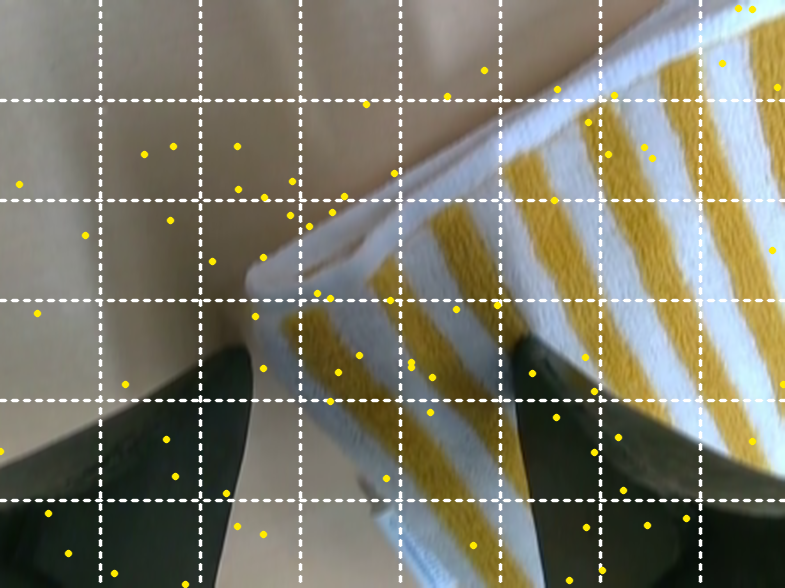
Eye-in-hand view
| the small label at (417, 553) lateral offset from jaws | 8 millimeters to the right |
